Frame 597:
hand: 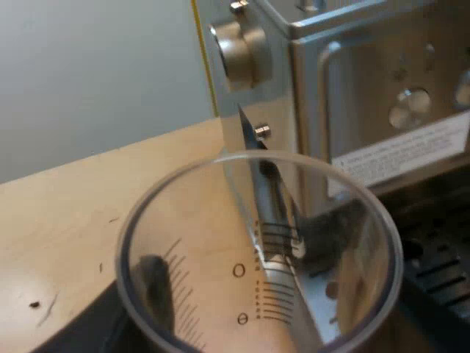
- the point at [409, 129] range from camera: 19.1 cm
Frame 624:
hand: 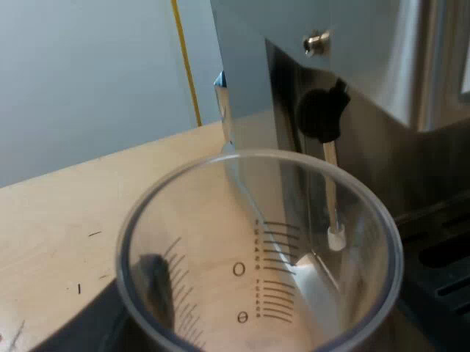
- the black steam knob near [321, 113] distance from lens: 24.0 cm
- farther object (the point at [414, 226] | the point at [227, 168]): the point at [414, 226]
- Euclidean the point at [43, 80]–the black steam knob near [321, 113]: 82.6 cm
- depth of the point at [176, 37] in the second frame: 96.0 cm
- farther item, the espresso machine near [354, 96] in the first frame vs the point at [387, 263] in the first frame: the espresso machine near [354, 96] in the first frame
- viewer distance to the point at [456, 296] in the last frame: 28.4 cm
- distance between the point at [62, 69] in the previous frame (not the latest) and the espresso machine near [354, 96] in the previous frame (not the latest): 95.9 cm
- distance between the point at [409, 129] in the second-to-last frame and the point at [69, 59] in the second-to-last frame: 94.8 cm
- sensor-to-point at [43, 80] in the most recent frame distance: 91.3 cm
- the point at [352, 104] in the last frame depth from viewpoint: 25.6 cm
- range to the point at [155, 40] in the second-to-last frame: 101.5 cm
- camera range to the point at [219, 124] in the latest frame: 59.4 cm
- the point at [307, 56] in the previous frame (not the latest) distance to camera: 16.0 cm
